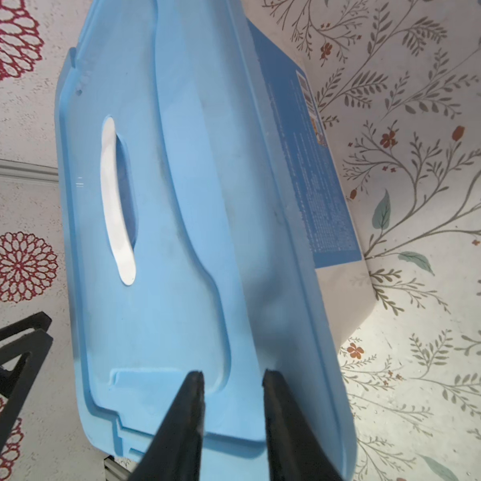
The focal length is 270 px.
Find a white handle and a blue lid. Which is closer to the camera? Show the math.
White handle: pixel (121, 246), depth ≈ 18.0 cm
Blue lid: pixel (219, 308), depth ≈ 12.2 cm
Depths: 12.2 < 18.0
Closer to the camera: blue lid
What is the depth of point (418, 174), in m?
0.22
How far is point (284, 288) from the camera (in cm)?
10.1
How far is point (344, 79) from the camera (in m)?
0.26
